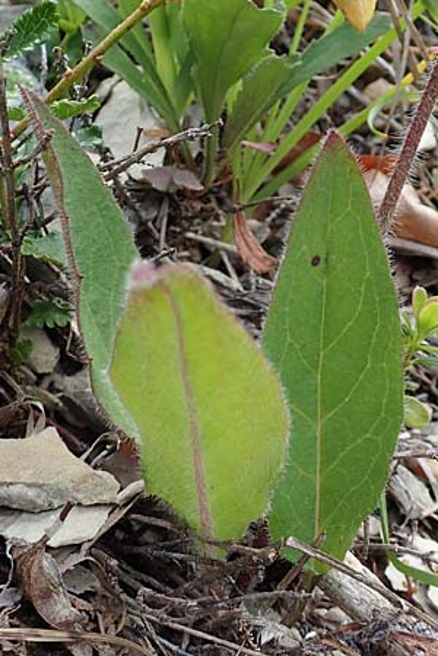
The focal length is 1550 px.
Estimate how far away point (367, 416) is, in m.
0.293
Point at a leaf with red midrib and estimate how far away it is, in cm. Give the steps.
Pixel: (197, 403)
Endpoints: (156, 271), (241, 534)
Size in the image = sqrt((241 - 156)^2 + (534 - 271)^2) = 276 px
Physical size ≈ 4.7 cm
Depth = focal length * physical size / size in the image = 1550 * 4.7 / 276 = 26.4 cm
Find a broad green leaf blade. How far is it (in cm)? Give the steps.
Pixel: (336, 357)
Endpoints: (333, 553), (336, 136)
Size in the image = sqrt((336 - 333)^2 + (553 - 136)^2) = 417 px
Physical size ≈ 7.9 cm
Depth = focal length * physical size / size in the image = 1550 * 7.9 / 417 = 29.4 cm
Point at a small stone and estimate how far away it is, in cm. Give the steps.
Pixel: (41, 352)
Endpoints: (31, 328), (50, 372)
Size in the image = sqrt((50 - 31)^2 + (372 - 328)^2) = 48 px
Physical size ≈ 1.1 cm
Depth = focal length * physical size / size in the image = 1550 * 1.1 / 48 = 35.5 cm
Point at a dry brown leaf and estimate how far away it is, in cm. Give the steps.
Pixel: (250, 247)
Endpoints: (234, 215), (266, 271)
Size in the image = sqrt((266 - 234)^2 + (271 - 215)^2) = 64 px
Physical size ≈ 1.7 cm
Depth = focal length * physical size / size in the image = 1550 * 1.7 / 64 = 41.2 cm
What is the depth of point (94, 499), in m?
0.308
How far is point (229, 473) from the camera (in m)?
0.280
